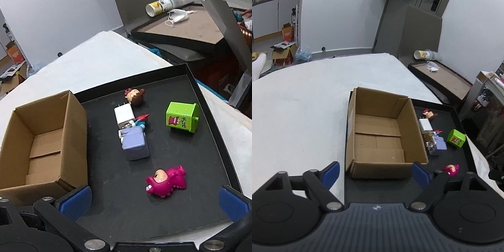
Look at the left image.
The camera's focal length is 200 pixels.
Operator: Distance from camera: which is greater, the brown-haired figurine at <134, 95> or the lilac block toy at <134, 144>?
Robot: The brown-haired figurine is farther.
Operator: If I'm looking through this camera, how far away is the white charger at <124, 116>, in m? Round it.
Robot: Estimated at 0.41 m.
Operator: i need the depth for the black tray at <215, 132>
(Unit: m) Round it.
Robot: Roughly 0.36 m from the viewpoint.
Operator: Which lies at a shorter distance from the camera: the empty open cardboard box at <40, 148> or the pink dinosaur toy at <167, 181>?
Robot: The pink dinosaur toy is closer to the camera.
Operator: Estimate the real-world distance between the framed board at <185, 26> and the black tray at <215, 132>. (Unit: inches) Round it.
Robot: roughly 21 in
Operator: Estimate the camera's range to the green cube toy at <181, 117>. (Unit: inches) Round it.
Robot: Looks like 14 in.
